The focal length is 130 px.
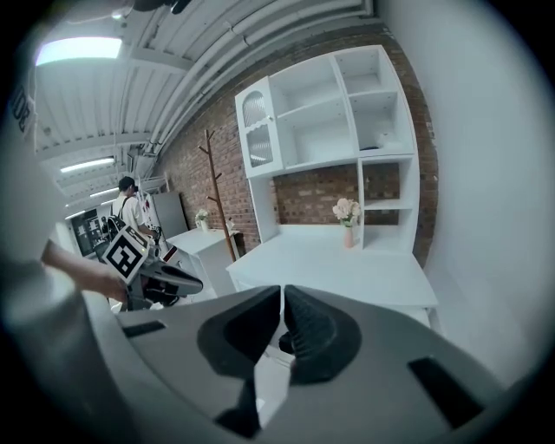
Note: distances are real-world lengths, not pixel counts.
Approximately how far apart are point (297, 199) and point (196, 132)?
183.3 centimetres

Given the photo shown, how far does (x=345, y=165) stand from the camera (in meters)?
0.846

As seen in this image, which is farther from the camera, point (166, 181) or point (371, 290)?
point (166, 181)

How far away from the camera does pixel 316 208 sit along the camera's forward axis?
105.8 centimetres

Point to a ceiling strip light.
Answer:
[78,50]

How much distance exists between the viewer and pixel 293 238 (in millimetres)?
1048

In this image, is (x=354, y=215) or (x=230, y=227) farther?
(x=230, y=227)

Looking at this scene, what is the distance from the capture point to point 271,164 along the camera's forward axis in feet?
2.499

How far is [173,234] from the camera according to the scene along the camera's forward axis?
205.2cm

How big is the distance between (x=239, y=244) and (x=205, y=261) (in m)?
0.552

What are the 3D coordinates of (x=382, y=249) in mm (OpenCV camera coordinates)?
(588, 157, 642)

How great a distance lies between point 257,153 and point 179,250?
5.887 feet

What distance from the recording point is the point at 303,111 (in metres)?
0.610

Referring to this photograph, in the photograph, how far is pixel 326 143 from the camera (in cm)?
79.3

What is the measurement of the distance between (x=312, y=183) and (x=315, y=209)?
0.701 feet

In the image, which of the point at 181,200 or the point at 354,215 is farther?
the point at 181,200

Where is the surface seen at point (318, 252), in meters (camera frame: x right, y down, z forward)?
(0.228, 0.187, 0.772)

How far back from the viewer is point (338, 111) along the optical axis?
0.610 m
